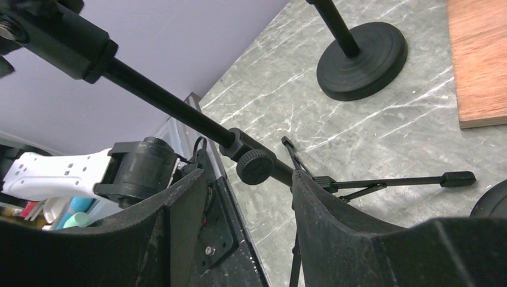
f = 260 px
With the wooden board at pixel (x=478, y=16) as the goal, is the required motion of the small knob at pixel (x=254, y=167) to the left or to the right in the image?
right

In this photo, with respect to the wooden board at pixel (x=478, y=16), does the stand at pixel (x=363, y=59) appear left or right?
left

Hey, if I nudge the gripper 11 centimetres forward, are the fingertips going to end up past the wooden board at pixel (x=478, y=16)? Reply YES or NO.
NO

Does the small knob at pixel (x=254, y=167) have to move farther from or closer to the camera to get to the wooden board at pixel (x=478, y=16)?
farther

What vertical direction in the picture is the small knob at pixel (x=254, y=167) from the stand at pixel (x=363, y=59), up or down?
down

Looking at the frame, which way is the small knob at pixel (x=254, y=167) from the wooden board at pixel (x=478, y=16), up or down?
down

